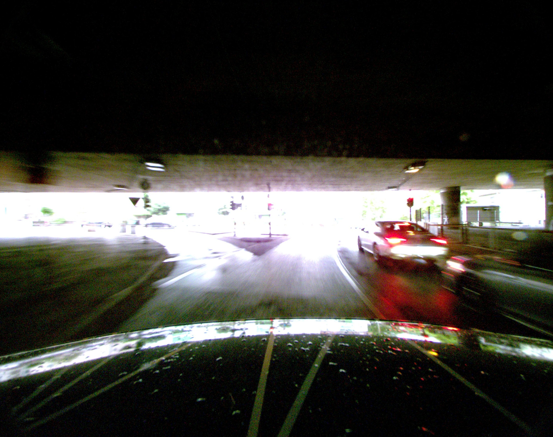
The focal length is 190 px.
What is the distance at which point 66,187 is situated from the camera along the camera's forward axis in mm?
14720

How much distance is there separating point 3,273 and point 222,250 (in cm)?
693

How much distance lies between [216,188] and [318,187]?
29.9ft

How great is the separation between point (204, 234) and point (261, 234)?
18.3 ft

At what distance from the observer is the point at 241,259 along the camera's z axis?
8043mm

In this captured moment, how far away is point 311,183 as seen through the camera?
1562 cm

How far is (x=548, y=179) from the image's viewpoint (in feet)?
43.1

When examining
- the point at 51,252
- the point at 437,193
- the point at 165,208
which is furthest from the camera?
the point at 437,193

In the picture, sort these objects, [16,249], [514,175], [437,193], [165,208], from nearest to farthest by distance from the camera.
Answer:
[16,249] → [514,175] → [165,208] → [437,193]

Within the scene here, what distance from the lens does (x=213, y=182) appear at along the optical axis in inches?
551

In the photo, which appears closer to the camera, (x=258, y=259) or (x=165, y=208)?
(x=258, y=259)

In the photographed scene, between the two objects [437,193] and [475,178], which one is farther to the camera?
[437,193]

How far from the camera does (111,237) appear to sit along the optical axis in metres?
15.5

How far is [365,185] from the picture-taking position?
17.4 metres

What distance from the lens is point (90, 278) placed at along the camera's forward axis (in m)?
5.29

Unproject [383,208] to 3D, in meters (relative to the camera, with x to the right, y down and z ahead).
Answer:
(33.13, -3.86, 60.87)

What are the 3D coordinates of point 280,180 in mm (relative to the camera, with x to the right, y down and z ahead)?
(164, -2819, 13683)

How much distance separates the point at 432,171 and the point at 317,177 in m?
7.39

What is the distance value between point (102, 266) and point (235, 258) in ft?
14.8

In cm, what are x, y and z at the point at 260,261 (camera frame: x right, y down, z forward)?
(-67, 160, 768)

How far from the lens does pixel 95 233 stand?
19.7 metres

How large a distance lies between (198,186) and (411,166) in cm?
1448

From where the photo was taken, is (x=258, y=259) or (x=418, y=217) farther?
(x=418, y=217)
